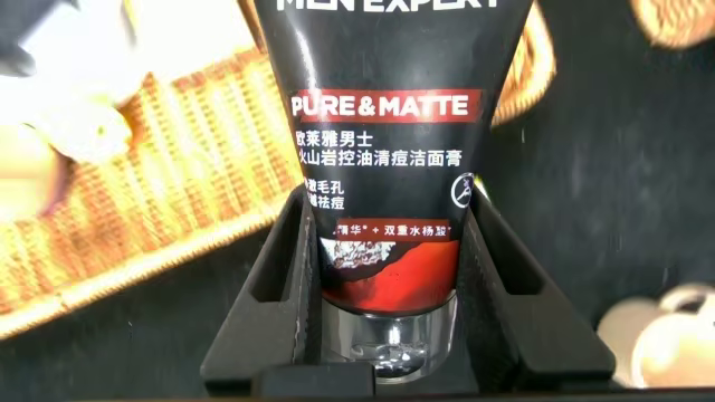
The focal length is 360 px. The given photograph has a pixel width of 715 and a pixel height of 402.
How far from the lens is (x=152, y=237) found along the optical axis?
23.6 cm

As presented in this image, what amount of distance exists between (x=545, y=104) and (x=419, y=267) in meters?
0.20

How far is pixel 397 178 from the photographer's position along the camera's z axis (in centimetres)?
8.9

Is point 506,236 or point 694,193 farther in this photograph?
point 694,193

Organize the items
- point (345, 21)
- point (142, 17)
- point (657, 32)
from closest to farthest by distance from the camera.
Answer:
point (345, 21) → point (142, 17) → point (657, 32)

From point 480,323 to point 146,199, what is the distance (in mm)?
225

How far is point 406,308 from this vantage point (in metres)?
0.10

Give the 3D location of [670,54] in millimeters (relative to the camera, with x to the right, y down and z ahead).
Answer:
(216, -98, 242)

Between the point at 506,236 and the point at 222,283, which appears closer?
the point at 506,236

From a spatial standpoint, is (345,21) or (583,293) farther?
(583,293)

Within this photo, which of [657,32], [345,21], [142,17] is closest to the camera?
[345,21]

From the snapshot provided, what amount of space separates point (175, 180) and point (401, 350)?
0.637 ft

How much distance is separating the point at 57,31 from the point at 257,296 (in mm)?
236

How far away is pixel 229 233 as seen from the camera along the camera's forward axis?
0.18 metres

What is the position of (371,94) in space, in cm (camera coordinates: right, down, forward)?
(0.5, -2.4, 8.3)

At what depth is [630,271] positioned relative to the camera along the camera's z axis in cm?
24.1

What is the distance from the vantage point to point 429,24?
0.08 m

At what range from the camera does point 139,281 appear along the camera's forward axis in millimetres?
245

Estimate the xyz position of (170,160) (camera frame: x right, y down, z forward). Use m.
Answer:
(-0.119, -0.026, 0.237)

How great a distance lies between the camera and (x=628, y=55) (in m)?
0.24

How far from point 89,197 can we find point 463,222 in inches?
9.67

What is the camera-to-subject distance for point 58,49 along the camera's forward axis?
21.5 centimetres
